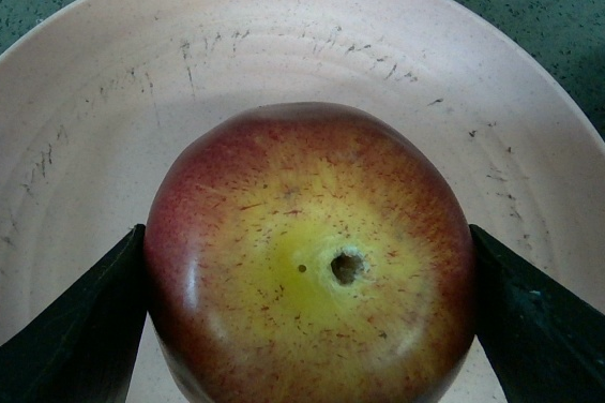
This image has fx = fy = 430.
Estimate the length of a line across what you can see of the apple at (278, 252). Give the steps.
Real size: about 6.6 cm
Edges: (144, 252), (473, 252)
Apparent size = 473 - 144 = 329 px
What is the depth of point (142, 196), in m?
0.151
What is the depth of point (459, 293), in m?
0.080
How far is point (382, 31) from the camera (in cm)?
17.5
